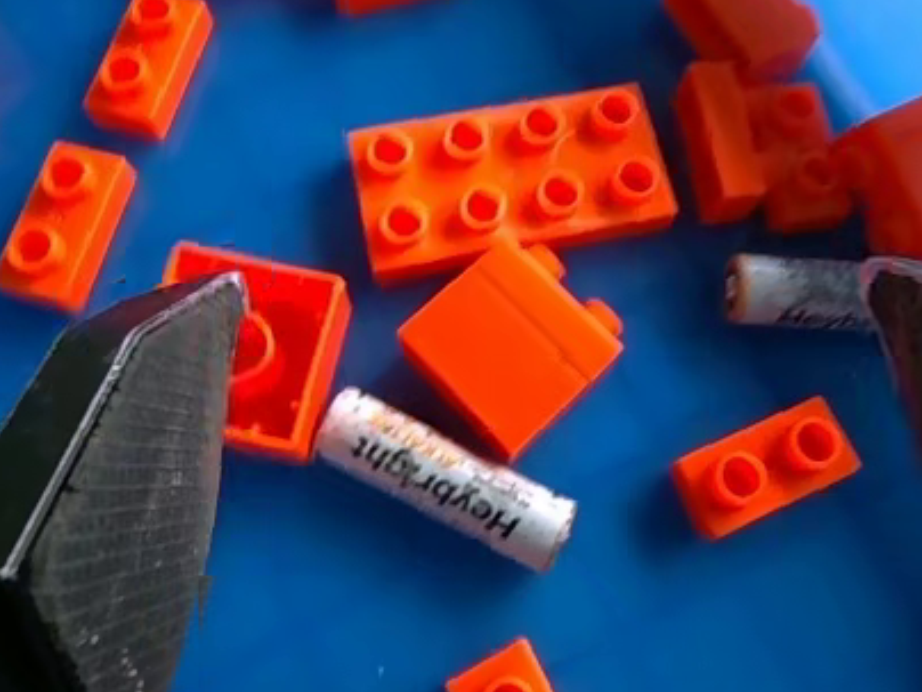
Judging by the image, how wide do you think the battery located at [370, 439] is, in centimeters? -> approx. 1.2 cm
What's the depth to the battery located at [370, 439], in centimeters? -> approx. 15.1 cm
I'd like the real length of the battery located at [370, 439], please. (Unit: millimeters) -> approx. 45 mm
